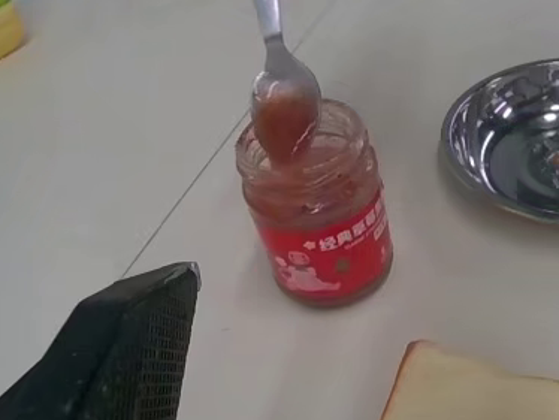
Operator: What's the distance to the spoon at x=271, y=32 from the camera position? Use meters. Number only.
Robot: 0.228
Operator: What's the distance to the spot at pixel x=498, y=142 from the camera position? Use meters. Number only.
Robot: 0.317
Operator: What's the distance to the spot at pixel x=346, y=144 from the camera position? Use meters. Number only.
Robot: 0.236
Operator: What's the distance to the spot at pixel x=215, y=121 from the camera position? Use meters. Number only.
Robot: 0.423
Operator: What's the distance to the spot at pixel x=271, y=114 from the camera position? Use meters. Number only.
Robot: 0.222
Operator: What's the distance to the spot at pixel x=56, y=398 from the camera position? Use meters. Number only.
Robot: 0.063
